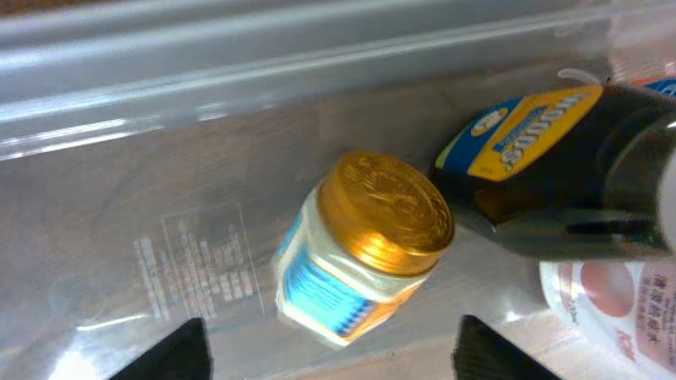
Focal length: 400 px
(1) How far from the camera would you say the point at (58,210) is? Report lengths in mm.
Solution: 147 mm.
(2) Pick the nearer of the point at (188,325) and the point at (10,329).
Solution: The point at (188,325).
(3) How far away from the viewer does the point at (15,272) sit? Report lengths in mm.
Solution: 148 mm.
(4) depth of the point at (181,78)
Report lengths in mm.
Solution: 145 mm.
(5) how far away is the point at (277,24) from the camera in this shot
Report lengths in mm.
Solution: 147 mm.
